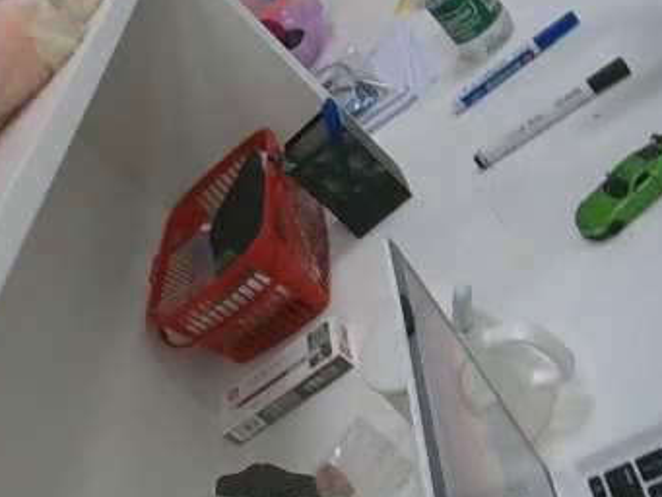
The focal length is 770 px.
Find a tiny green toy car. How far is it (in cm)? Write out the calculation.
Pixel: (657, 165)
Edge pixels: (614, 169), (646, 209)
Span in pixels = √((646 − 614)² + (209 − 169)²) = 51 px
Physical span ≈ 3.5 cm
Distance = focal length × physical span ÷ span in pixels = 770 × 3.5 ÷ 51 = 52.8 cm
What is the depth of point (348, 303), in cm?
74.3
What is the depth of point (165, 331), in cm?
80.0
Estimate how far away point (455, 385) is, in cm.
33.6
